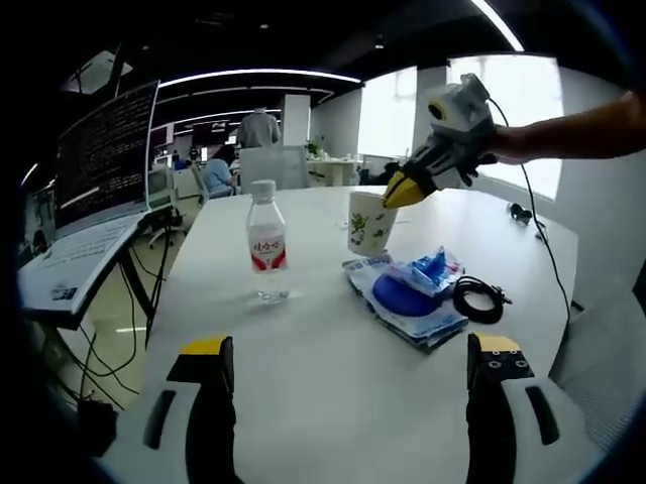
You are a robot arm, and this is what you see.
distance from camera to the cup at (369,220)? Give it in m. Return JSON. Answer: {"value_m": 0.268}
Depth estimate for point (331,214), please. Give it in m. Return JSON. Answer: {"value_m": 0.701}
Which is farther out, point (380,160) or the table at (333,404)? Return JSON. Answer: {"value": "point (380,160)"}
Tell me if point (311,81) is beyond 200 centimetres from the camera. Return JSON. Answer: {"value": true}
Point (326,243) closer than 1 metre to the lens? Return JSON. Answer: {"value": true}
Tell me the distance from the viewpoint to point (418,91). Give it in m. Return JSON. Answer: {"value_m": 2.577}
